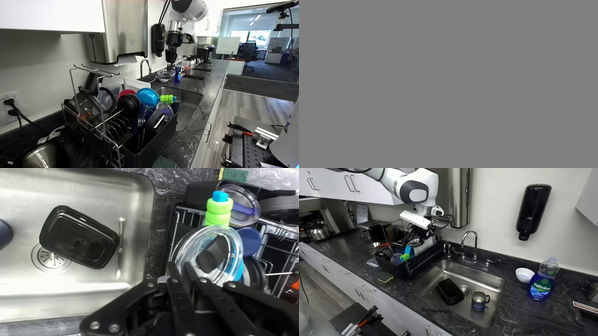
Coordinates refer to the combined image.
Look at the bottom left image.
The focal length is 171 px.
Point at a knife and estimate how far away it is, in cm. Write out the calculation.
Location: (120, 247)
Endpoints: (119, 278), (122, 216)
Span in the image = √((122 - 119)² + (278 - 216)²) = 62 px
Actual span ≈ 23.0 cm
Depth = focal length × actual span / span in the image = 171 × 23.0 / 62 = 63.4 cm
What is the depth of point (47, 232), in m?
0.490
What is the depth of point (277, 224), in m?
0.315
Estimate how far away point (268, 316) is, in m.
0.100
